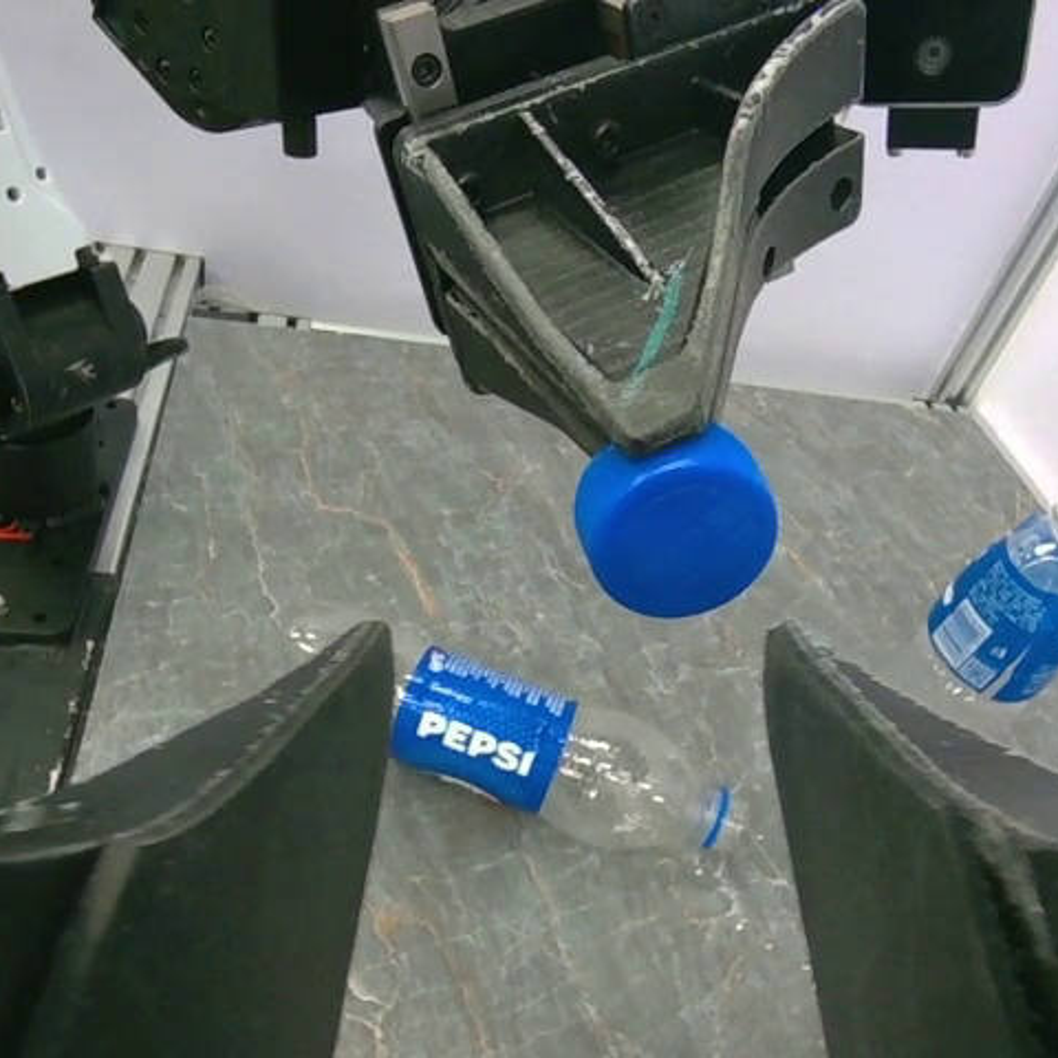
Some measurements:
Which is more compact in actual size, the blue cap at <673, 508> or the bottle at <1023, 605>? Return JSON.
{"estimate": "blue cap"}
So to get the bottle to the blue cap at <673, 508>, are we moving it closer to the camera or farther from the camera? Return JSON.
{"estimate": "closer"}
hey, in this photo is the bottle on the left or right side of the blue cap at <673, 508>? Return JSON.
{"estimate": "right"}
